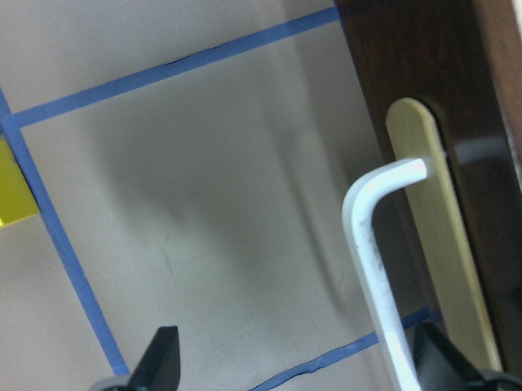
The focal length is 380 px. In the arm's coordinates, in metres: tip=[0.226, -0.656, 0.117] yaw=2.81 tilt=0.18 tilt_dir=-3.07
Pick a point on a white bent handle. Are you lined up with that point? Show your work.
White bent handle: at (400, 174)
Going straight down, the gripper lands at: (254, 269)
Error right in the picture ≈ 0.048 m
Error up in the picture ≈ 0.066 m
Picture right, in the arm's axes = (cos(yaw), sin(yaw)) = (cos(2.81), sin(2.81)) = (-0.946, 0.326)
Picture up, in the arm's axes = (-sin(yaw), cos(yaw)) = (-0.326, -0.946)
Move = error right × picture right + error up × picture up = 0.048 × (-0.946, 0.326) + 0.066 × (-0.326, -0.946) = (-0.067, -0.047) m
New position = tip + move = (0.226, -0.656) + (-0.067, -0.047) = (0.159, -0.703) m
Length of the move = √((-0.067)² + (-0.047)²) = 0.082 m
Lined up (within 0.02 m)? 0.082 ≥ 0.02, so no
